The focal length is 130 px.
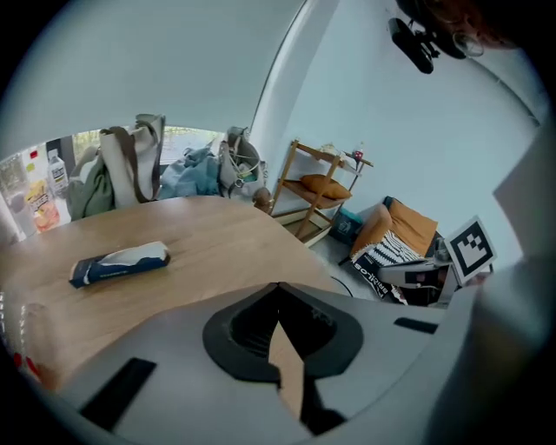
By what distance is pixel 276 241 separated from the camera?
31.1 cm

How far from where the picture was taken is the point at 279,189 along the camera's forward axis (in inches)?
28.23

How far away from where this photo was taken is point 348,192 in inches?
34.88

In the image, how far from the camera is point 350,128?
3.135 feet

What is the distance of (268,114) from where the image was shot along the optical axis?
22.41 inches

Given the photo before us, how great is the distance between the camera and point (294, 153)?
61.6 cm

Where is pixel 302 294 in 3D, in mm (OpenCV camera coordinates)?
(19, 51, 84)

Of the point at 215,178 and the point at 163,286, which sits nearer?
the point at 163,286

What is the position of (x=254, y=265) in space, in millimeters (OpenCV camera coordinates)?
(-40, 83, 236)

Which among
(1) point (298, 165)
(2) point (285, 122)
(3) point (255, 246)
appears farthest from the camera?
(1) point (298, 165)

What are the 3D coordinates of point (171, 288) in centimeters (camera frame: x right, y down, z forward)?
(-15.0, 9.8, 14.8)

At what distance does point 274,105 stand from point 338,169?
2.972 feet

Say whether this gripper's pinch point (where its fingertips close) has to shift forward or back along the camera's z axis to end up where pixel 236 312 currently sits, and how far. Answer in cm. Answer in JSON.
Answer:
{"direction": "back", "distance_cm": 4.8}

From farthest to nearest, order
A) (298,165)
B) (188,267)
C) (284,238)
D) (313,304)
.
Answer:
1. (298,165)
2. (284,238)
3. (188,267)
4. (313,304)

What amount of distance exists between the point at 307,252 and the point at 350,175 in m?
1.33

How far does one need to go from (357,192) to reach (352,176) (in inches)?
7.02

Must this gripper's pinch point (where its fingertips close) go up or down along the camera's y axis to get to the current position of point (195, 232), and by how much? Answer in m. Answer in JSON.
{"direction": "up", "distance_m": 0.030}

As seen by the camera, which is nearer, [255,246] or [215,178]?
[255,246]

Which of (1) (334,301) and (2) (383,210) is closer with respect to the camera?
(1) (334,301)

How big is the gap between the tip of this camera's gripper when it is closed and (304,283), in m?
0.15

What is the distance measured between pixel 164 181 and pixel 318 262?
501mm

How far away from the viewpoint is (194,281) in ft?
0.57

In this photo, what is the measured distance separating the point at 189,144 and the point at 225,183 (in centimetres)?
24.8

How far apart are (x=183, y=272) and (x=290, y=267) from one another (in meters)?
0.20

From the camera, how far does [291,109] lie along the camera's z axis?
0.49 metres

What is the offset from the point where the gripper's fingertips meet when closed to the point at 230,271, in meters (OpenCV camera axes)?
(-0.085, 0.033, 0.100)

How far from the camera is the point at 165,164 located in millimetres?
428
